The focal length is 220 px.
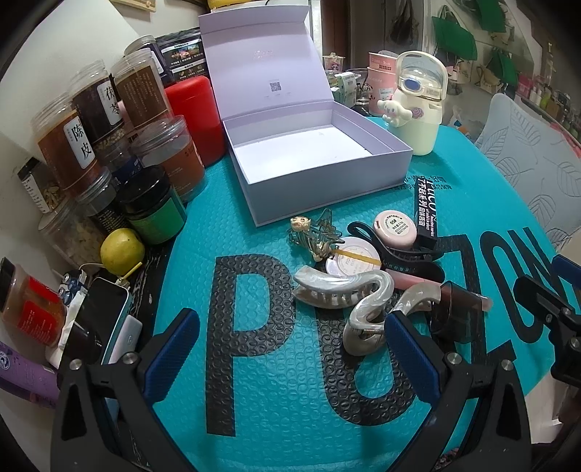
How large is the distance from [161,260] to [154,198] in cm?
7.4

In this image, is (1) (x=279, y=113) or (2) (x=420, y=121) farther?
(1) (x=279, y=113)

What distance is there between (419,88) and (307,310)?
0.35 m

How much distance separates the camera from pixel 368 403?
130 millimetres

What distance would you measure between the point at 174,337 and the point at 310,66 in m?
0.48

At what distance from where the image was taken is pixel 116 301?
159mm

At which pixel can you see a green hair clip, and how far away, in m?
[316, 236], 0.203 m

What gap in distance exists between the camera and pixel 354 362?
0.504ft

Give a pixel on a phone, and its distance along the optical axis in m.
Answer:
(105, 320), 0.147 m

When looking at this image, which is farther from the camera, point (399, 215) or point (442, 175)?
point (442, 175)

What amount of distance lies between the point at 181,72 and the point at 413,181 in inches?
17.84

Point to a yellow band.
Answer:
(366, 259)

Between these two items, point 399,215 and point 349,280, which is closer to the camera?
point 349,280

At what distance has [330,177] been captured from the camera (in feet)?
0.76

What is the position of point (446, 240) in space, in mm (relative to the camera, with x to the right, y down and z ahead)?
(189, -6, 219)

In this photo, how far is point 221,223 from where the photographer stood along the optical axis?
25.6cm

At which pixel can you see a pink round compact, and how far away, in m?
(395, 228), 0.207 m

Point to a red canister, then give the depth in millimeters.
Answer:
[192,108], 260 millimeters

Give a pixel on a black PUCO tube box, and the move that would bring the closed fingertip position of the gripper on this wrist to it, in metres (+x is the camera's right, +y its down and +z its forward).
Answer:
[426, 207], offset (0.164, -0.081, 0.098)

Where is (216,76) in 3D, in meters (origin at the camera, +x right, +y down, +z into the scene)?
(-0.133, -0.307, 0.301)

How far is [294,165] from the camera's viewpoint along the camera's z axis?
0.32 metres

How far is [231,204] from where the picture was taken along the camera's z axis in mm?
277

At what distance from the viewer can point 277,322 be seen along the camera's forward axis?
18.0 cm
